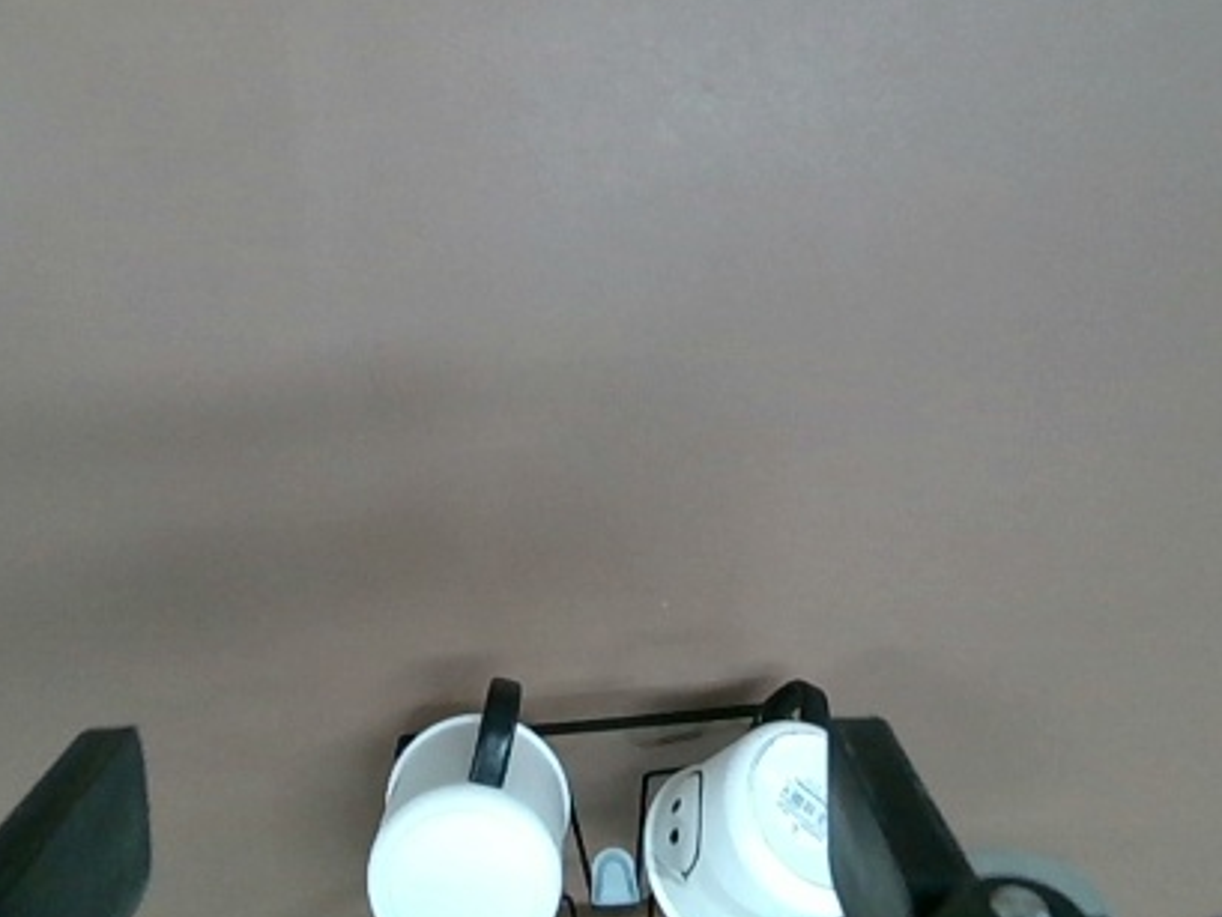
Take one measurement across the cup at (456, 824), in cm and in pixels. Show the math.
Physical size ≈ 8.2 cm
Edge pixels: (383, 816), (564, 838)
Apparent size = √((564 - 383)² + (838 - 816)²) = 182 px
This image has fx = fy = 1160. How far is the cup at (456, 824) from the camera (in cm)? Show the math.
Depth = focal length · physical size / apparent size = 1160 · 8.2 / 182 = 52.3 cm
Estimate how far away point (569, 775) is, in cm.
66.1
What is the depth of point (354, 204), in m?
0.62
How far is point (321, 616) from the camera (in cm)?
64.8
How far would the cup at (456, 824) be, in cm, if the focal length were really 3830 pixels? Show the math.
Depth = focal length · physical size / apparent size = 3830 · 8.2 / 182 = 172.6 cm
